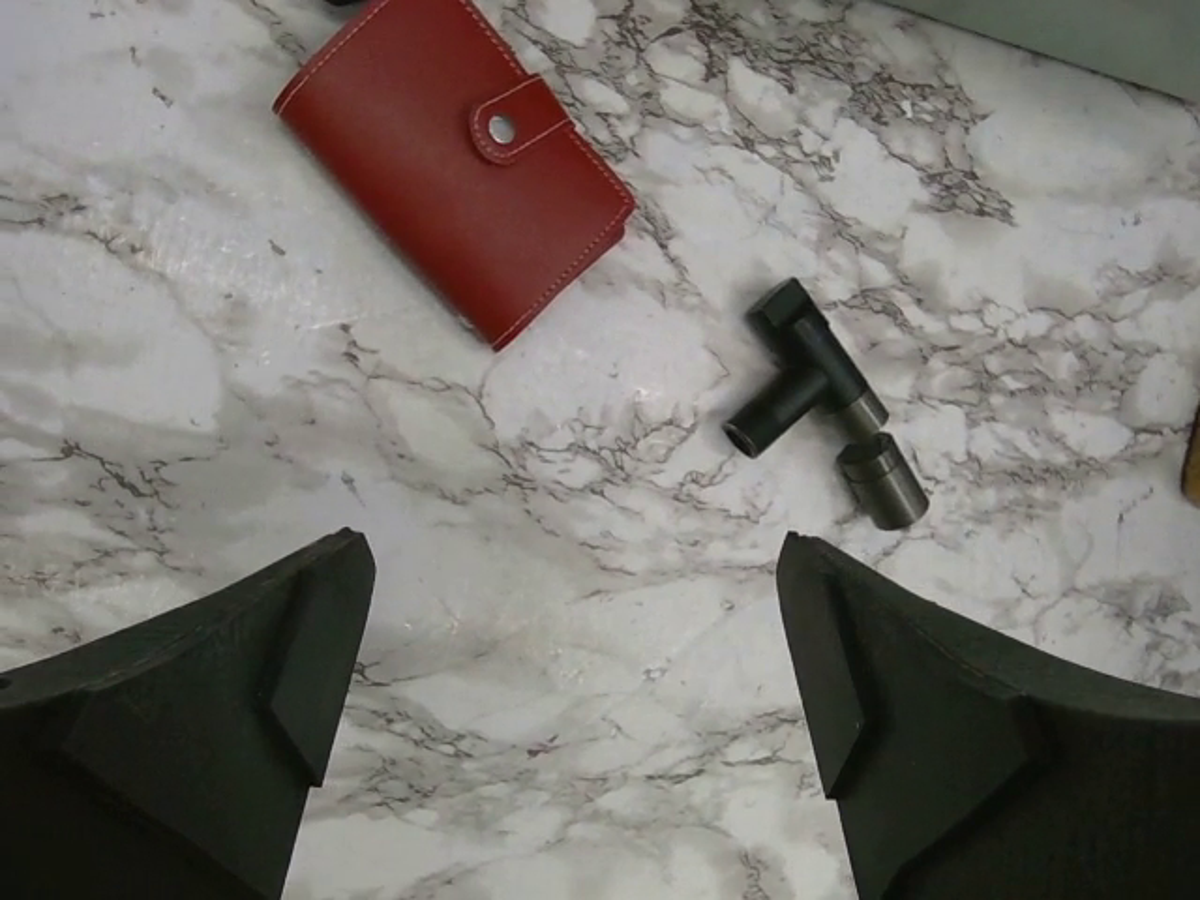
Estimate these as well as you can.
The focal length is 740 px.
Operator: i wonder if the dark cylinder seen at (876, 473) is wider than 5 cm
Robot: nope
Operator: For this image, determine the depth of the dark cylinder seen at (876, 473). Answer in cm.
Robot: It's 33.3 cm away.
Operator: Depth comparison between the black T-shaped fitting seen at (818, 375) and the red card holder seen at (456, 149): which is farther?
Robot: It's the black T-shaped fitting.
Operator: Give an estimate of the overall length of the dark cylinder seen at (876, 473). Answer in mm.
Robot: Probably 45 mm.
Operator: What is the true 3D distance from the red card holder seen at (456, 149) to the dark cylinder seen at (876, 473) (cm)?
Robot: It comes to 22.4 cm.
